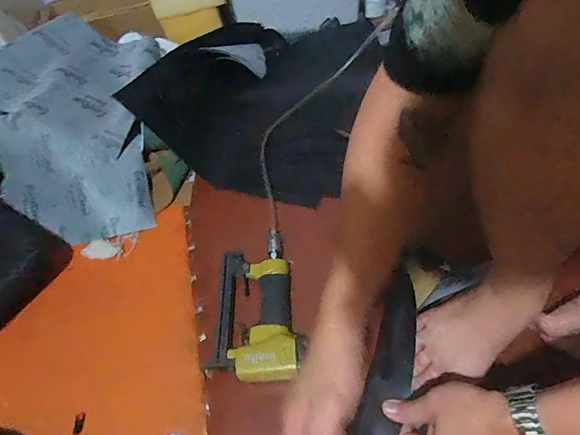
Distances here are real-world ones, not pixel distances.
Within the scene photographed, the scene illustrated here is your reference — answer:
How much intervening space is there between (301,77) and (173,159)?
41.6 centimetres

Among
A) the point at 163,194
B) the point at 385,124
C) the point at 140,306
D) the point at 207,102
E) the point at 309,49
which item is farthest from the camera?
the point at 309,49

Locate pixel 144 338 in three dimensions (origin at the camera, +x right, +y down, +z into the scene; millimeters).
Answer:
(-217, 180, 560)

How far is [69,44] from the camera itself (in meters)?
0.75

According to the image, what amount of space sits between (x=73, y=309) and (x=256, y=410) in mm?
321

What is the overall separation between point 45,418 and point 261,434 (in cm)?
28.1

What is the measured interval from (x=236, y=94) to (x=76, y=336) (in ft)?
1.78

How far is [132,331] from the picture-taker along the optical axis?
56.5 centimetres

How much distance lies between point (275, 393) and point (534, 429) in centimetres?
30.3

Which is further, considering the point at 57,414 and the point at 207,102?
the point at 207,102

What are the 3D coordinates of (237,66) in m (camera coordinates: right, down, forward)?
(-0.113, -0.323, 0.805)

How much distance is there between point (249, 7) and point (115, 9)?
0.29m

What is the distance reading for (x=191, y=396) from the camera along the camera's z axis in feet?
1.66

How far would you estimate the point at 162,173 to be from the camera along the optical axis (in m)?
0.70

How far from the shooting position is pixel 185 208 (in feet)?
2.25

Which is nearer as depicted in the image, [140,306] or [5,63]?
[140,306]

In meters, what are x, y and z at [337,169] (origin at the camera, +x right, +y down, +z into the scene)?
(0.087, -0.088, 0.686)

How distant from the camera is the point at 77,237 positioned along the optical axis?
25.15 inches

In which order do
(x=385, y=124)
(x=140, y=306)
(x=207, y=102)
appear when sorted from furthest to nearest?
(x=207, y=102) → (x=140, y=306) → (x=385, y=124)

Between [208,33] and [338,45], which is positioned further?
[338,45]

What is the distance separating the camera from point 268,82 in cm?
87.7

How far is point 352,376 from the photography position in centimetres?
31.1

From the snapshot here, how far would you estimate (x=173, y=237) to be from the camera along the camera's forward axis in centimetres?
66.1
